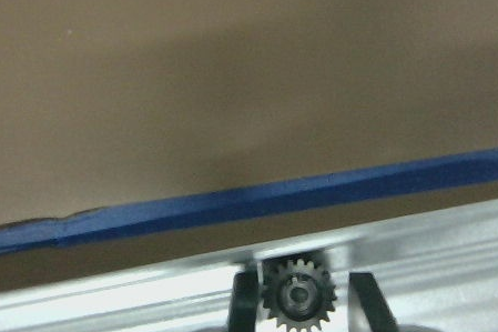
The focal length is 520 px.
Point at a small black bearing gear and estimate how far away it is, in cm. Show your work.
Location: (298, 292)
Edge pixels: (263, 297), (335, 297)
Size in pixels = 335 - 263 = 72 px
Actual size: about 2.0 cm
Depth = focal length * actual size / size in pixels = 520 * 2.0 / 72 = 14.4 cm
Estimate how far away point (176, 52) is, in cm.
15.8
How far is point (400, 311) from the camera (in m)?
0.157
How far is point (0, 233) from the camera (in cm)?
16.0
